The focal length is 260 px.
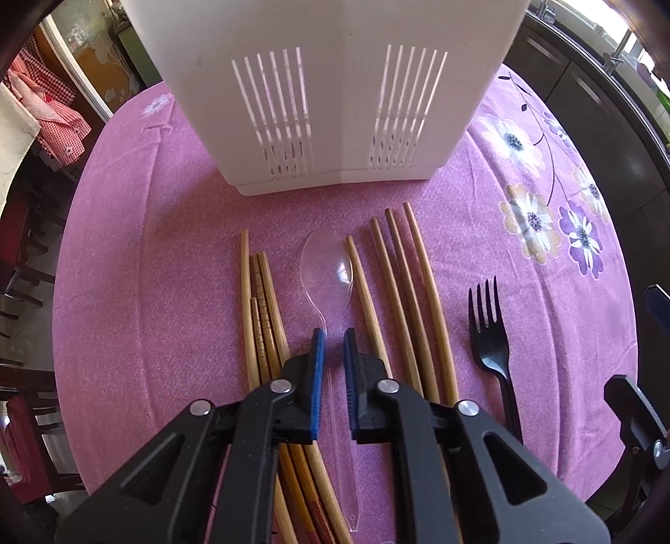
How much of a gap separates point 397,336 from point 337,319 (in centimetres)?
3.3

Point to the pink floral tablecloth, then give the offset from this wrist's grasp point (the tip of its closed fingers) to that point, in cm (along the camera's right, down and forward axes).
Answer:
[167,251], offset (-10.9, -5.0, 1.5)

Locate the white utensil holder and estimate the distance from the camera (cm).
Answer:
(335, 104), 8.9 cm

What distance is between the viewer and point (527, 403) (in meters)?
0.11

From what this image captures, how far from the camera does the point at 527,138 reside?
17.1 cm

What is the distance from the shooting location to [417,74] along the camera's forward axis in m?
0.07

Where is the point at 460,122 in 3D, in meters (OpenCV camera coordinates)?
(0.063, -0.074, 0.099)

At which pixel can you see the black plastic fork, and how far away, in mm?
[489, 335], 124 mm

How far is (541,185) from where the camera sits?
15.6 centimetres

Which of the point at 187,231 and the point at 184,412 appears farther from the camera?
the point at 187,231

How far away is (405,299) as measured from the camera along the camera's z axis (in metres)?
0.13

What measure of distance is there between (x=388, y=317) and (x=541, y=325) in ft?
0.36

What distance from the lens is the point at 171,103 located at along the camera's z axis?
0.19 m

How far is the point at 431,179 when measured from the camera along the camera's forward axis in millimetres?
155

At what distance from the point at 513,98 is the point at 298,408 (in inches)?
13.91

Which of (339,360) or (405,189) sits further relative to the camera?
(405,189)

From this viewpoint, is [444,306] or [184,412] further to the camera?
[444,306]

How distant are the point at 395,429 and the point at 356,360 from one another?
0.03 metres

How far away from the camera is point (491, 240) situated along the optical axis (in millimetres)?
143

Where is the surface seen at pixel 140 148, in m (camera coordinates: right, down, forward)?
(-0.186, -0.122, 0.176)
